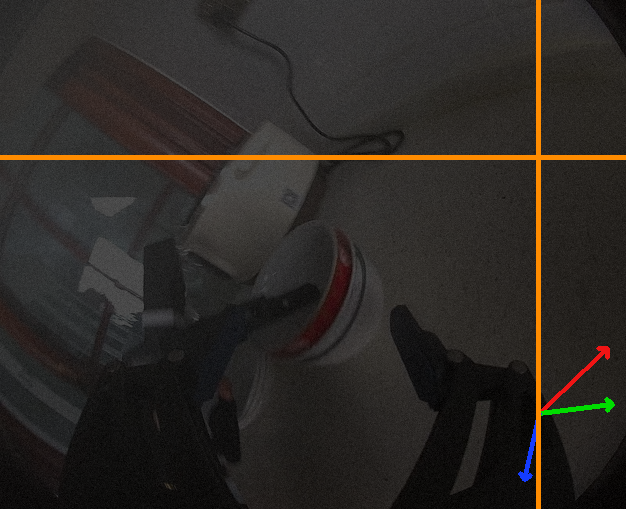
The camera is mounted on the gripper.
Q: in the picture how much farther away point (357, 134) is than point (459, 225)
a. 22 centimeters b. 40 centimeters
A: a
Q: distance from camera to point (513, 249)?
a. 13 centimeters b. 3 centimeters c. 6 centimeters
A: a
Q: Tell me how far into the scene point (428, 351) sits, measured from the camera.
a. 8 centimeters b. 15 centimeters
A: a
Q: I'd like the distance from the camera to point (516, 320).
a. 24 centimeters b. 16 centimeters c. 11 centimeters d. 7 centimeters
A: c
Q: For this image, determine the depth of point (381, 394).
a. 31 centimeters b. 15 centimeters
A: b
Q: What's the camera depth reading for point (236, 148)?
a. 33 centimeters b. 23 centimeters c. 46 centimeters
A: a
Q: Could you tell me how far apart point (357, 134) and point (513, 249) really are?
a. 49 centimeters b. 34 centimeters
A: b
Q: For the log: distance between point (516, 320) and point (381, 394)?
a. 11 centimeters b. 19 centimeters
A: a
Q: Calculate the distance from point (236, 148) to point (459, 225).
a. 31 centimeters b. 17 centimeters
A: a
